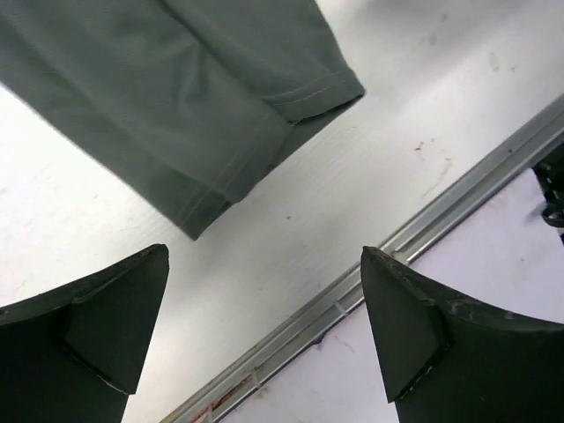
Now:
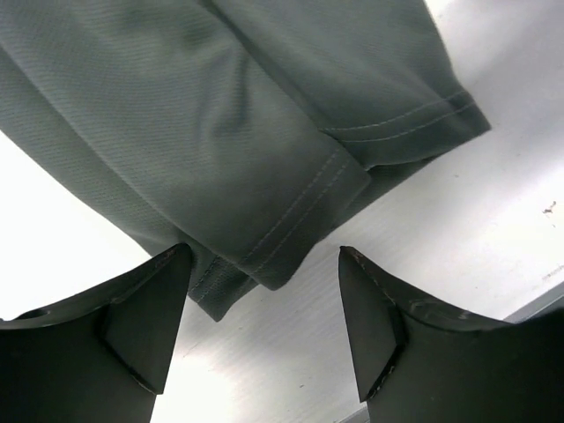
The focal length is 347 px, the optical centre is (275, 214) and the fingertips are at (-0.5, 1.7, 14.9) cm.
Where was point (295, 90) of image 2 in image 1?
[238, 70]
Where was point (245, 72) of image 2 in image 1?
[204, 61]
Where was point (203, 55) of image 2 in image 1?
[174, 50]
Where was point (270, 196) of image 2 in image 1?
[228, 144]
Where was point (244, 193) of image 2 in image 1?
[210, 143]
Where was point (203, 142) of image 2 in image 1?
[179, 109]
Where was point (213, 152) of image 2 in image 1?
[188, 116]
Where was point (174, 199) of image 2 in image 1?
[164, 146]
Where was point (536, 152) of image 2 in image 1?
[403, 107]
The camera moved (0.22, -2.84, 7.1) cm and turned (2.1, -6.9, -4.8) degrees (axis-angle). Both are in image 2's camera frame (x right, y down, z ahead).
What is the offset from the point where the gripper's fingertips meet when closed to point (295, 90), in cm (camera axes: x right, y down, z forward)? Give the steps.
Same point in image 1: (238, 70)
Lens distortion: small
With the camera's turn undone = (238, 70) rotated by (-2.1, 6.9, 4.8) degrees = (292, 84)
Parallax in y = 84 - 90 = -6 px, too small to triangulate
Estimated depth ~ 13.4 cm
Right of the camera = (x - centre x) * depth / focal length = (295 - 275) * 13.4 / 347 = 0.8 cm
Down from the camera = (y - centre y) * depth / focal length = (90 - 214) * 13.4 / 347 = -4.8 cm
From the fingertips = (right, down, depth) - fingertips = (0.8, -4.8, 13.4) - (-0.5, 1.7, 14.9) = (1.3, -6.5, -1.5) cm
Between the fingers? no
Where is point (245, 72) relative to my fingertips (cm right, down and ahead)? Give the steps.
Same point in image 1: (204, 61)
Lens distortion: small
With the camera's turn undone = (204, 61) rotated by (-2.1, 6.9, 4.8) degrees = (259, 75)
Parallax in x = 259 - 245 = 14 px
Pixels from centre = 259 - 275 = -16 px
Depth = (focal length * move right - pixels from centre * move ahead) / parallax = (347 * 0.22 - (-16) * 7.1) / 14 = (76.34 - (-113.6)) / 14 = 189.94 / 14 = 13.6 cm
Right of the camera = (x - centre x) * depth / focal length = (245 - 275) * 13.6 / 347 = -1.2 cm
Down from the camera = (y - centre y) * depth / focal length = (72 - 214) * 13.6 / 347 = -5.6 cm
From the fingertips = (right, down, depth) - fingertips = (-1.2, -5.6, 13.6) - (-0.5, 1.7, 14.9) = (-0.7, -7.3, -1.3) cm
Between the fingers? no
